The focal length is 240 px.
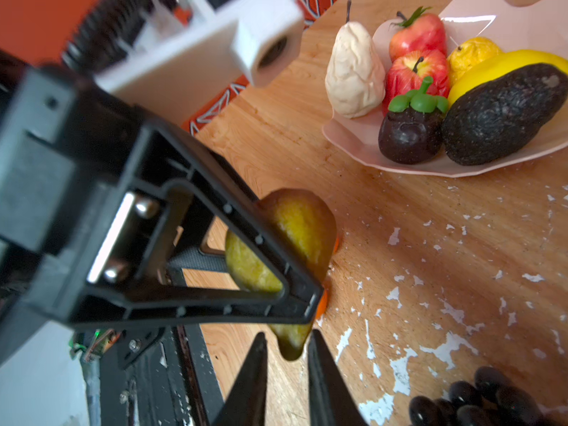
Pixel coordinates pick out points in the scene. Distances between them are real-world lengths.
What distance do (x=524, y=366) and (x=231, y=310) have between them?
0.207 meters

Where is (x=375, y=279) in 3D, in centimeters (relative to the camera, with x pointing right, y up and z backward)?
(8.9, -6.0, -23.3)

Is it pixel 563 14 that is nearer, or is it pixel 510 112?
pixel 510 112

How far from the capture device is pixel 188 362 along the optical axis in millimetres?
294

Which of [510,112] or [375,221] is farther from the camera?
[375,221]

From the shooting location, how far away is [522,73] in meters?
0.153

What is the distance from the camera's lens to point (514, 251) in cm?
19.4

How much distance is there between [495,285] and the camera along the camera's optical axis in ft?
0.621

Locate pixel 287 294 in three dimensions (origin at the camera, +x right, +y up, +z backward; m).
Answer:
(0.001, -0.032, -0.100)

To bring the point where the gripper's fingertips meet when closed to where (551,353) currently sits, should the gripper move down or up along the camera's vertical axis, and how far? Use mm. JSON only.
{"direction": "down", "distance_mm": 40}

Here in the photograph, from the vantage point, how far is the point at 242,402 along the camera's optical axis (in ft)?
0.209

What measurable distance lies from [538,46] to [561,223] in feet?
0.577

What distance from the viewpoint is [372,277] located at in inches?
9.24

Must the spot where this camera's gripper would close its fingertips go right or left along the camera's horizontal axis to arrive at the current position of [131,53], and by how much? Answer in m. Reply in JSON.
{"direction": "left", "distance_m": 0.060}

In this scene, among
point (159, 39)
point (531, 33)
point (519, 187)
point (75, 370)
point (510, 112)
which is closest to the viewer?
point (159, 39)

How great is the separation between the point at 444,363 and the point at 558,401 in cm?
6.0

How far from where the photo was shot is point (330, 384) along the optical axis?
68mm

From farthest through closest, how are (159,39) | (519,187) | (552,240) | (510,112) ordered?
(519,187)
(552,240)
(510,112)
(159,39)

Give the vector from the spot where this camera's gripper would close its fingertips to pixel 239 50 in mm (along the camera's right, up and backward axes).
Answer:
(-21, 113, -4)

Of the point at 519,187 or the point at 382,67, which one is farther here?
the point at 382,67

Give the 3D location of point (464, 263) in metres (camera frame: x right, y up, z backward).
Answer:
(0.158, -0.041, -0.206)

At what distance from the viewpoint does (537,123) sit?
0.512 ft

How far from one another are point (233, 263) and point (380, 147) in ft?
0.675

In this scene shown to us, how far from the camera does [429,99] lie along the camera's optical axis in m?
0.208

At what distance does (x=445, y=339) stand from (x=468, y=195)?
5.09 inches

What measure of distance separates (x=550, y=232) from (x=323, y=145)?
25.5 cm

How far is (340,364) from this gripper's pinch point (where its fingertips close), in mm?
147
